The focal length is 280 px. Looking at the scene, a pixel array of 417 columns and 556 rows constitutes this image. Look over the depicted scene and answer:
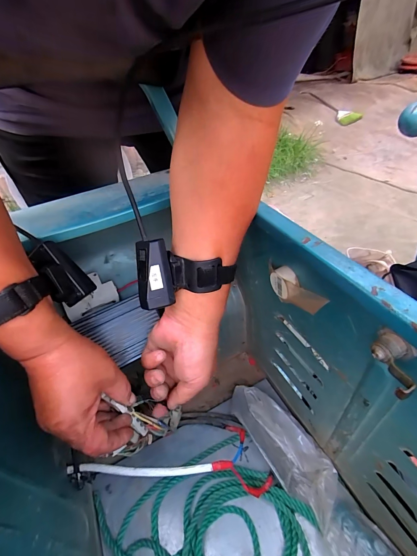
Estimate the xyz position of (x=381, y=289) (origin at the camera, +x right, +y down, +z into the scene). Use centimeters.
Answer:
(12.1, 0.8, 19.3)

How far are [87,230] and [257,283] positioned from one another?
0.239 metres

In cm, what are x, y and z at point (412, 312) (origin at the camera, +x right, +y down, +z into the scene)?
(13.1, 2.2, 17.7)

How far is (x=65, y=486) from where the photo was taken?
0.339 m

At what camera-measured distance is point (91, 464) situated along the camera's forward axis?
0.350m

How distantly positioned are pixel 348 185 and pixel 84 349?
5.897 feet

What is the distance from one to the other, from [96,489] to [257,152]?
498mm

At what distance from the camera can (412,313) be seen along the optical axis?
0.176 metres

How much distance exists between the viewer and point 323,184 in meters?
1.645

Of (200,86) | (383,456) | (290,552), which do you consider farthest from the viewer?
(290,552)

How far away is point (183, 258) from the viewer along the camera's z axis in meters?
0.289

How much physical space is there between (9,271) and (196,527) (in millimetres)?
384

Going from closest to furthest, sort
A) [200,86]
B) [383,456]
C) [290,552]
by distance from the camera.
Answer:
1. [200,86]
2. [383,456]
3. [290,552]

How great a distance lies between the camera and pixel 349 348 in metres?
0.270

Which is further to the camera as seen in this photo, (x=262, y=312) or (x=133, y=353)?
(x=262, y=312)

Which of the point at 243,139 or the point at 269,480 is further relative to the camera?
the point at 269,480

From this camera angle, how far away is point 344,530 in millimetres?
317

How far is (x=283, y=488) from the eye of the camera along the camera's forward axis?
37.0cm

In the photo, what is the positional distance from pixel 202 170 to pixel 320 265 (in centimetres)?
13.6

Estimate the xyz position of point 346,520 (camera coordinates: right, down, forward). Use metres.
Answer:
(0.161, 0.283, 0.321)

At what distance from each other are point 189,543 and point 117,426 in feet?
0.604

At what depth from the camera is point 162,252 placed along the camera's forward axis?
0.908 ft

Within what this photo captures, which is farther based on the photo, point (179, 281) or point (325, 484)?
point (325, 484)
